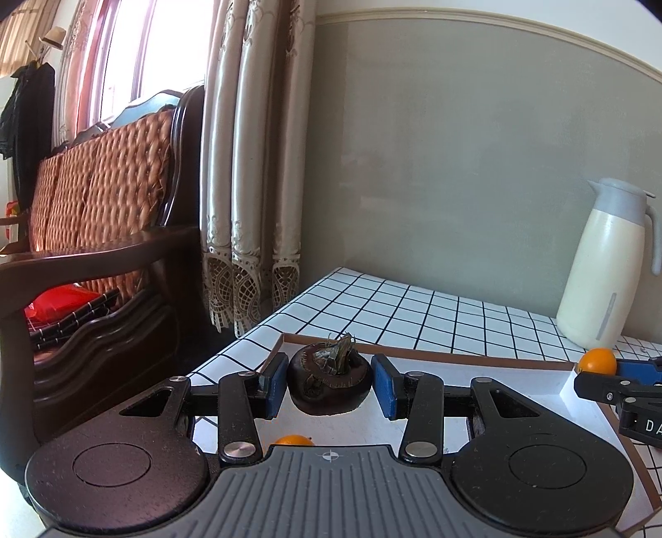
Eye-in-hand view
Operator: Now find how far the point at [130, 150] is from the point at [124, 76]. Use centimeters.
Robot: approximately 94.7 centimeters
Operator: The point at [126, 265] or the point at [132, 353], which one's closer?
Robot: the point at [126, 265]
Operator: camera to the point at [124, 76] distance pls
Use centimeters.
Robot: approximately 102.3 centimeters
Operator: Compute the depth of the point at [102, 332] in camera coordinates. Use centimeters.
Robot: approximately 50.1 centimeters
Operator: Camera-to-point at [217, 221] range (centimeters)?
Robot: approximately 55.3 centimeters
